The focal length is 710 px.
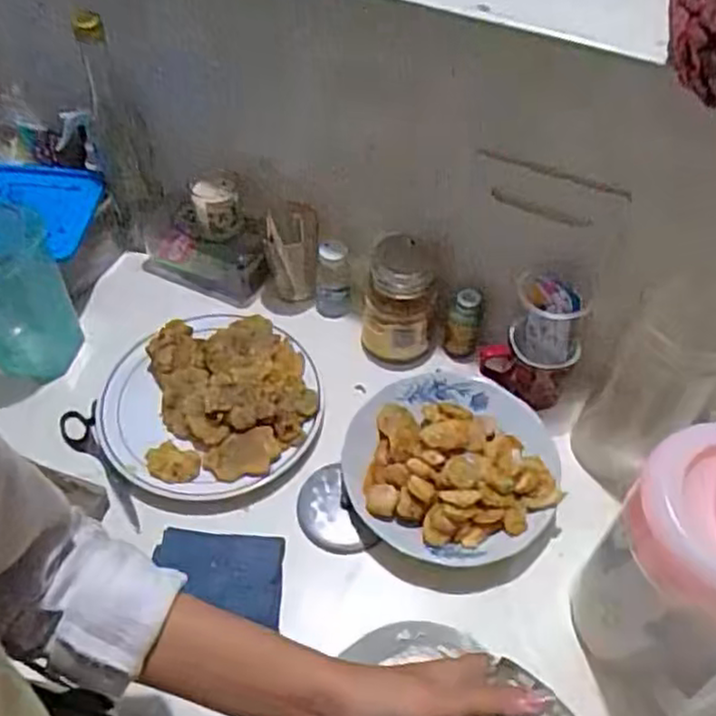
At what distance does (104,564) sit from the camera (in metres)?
0.40

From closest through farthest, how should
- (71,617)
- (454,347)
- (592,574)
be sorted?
(71,617)
(592,574)
(454,347)

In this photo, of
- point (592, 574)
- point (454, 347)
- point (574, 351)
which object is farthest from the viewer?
point (454, 347)

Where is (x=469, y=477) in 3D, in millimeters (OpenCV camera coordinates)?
(99, 106, 636)

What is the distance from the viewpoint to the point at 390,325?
0.73 meters

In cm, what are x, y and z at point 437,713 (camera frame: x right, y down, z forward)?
(4.1, 18.4, 36.8)

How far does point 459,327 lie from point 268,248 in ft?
0.72

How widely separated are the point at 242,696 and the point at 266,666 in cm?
2.1

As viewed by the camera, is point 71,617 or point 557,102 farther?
point 557,102

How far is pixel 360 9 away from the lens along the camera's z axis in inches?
21.56

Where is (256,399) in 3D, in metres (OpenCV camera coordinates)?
(-0.098, 0.040, 0.691)

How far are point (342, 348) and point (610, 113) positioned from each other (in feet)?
1.30

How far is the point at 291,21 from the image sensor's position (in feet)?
1.94

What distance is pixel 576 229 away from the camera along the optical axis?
634mm

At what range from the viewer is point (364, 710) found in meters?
0.38

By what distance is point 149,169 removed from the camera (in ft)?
2.68

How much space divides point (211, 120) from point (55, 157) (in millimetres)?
234

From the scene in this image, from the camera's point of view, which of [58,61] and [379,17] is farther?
[58,61]

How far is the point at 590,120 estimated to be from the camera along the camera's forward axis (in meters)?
0.54

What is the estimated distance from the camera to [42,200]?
2.615 ft

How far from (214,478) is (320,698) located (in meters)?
0.33

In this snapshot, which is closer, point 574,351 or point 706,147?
point 706,147

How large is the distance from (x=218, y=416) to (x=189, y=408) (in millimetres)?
30
